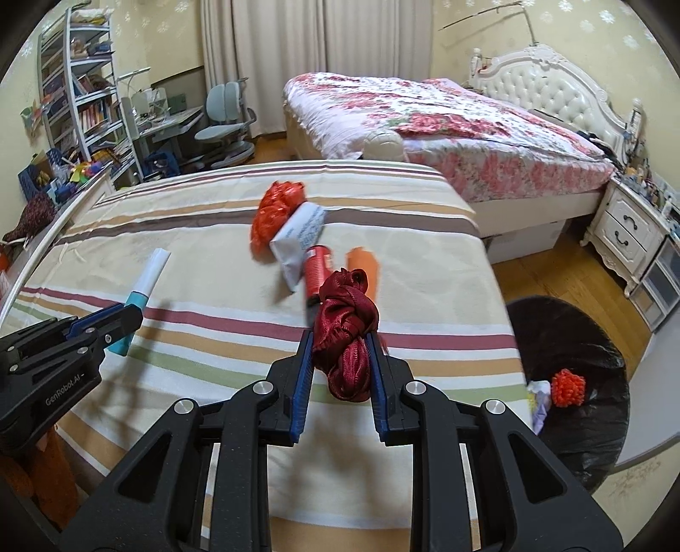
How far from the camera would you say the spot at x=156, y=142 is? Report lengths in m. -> 1.54 metres
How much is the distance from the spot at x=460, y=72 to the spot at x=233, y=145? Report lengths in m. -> 2.62 metres
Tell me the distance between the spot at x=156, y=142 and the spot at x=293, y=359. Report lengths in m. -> 2.34 metres
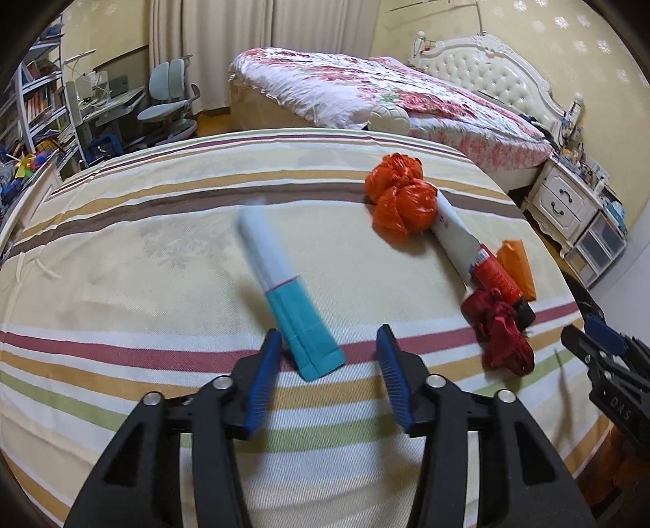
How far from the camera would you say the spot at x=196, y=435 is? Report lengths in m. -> 0.05 metres
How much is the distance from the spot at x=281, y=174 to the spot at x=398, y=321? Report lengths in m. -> 0.17 metres
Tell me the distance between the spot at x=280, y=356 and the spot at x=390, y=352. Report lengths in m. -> 0.05 metres
